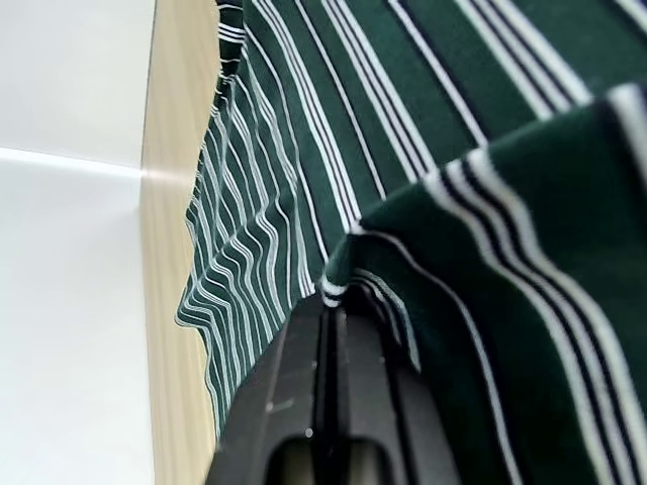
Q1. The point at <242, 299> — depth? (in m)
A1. 0.173

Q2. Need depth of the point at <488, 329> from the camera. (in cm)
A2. 6.6

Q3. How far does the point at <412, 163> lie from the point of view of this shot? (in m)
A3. 0.080

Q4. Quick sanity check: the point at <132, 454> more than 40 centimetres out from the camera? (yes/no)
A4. Yes

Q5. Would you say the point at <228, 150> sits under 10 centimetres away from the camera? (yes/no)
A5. No

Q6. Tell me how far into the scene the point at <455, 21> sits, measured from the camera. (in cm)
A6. 6.9

